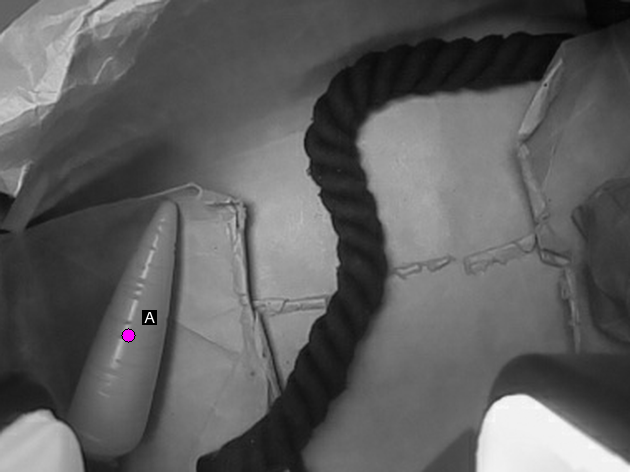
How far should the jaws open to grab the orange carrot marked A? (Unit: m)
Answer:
0.026 meters
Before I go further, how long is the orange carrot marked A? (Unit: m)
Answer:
0.099 meters
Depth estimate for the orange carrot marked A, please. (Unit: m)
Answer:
0.199 meters
